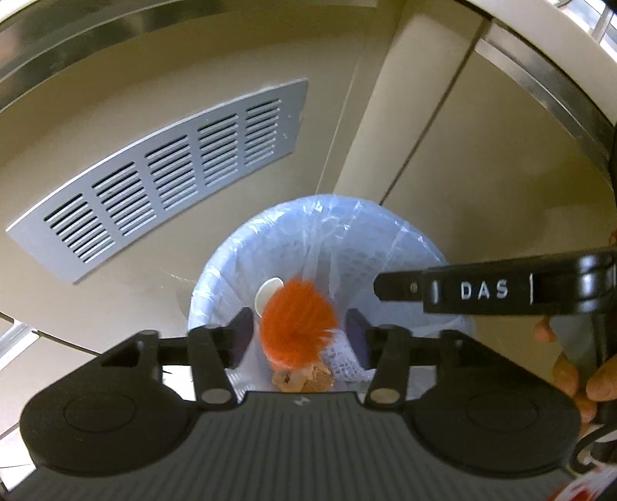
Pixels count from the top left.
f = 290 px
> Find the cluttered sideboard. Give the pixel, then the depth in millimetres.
Not in this picture
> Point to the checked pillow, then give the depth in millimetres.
Not found
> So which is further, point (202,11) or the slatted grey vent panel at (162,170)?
slatted grey vent panel at (162,170)
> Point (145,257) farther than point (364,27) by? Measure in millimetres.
48
